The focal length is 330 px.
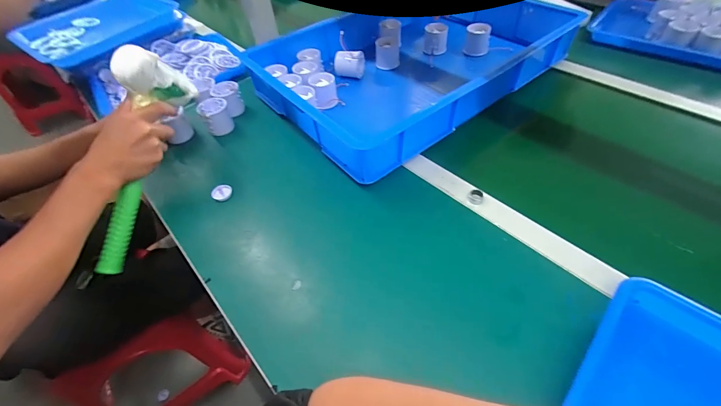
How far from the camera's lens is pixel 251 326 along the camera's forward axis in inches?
15.89

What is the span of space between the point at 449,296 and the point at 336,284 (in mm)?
154

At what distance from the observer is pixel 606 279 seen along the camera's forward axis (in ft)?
1.300

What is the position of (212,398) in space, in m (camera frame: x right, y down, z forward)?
(-0.436, 0.576, 0.972)

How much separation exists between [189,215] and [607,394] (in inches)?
21.91

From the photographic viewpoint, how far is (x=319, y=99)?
25.26 inches

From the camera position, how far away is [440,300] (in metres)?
0.432

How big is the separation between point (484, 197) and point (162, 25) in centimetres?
86.2

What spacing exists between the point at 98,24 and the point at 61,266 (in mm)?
728

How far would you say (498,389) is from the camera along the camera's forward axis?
342mm

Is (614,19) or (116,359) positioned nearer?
(116,359)

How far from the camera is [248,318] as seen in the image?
1.346ft

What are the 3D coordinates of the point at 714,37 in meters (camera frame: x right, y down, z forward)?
(0.685, -0.319, 0.638)

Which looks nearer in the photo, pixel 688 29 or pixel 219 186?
pixel 219 186

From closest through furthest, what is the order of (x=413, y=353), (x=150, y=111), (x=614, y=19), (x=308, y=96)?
(x=413, y=353) → (x=150, y=111) → (x=308, y=96) → (x=614, y=19)

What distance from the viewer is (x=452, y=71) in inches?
28.37

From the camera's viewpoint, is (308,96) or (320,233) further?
(308,96)

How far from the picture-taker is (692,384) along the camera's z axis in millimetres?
320

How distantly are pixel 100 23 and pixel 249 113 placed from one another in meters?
0.523

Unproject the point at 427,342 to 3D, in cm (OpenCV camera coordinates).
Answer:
(8.2, 17.0, 40.2)

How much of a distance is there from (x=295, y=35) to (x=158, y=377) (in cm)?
114.3

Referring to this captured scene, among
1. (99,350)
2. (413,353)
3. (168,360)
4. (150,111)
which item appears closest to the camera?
(413,353)

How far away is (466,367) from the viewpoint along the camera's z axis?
0.368m
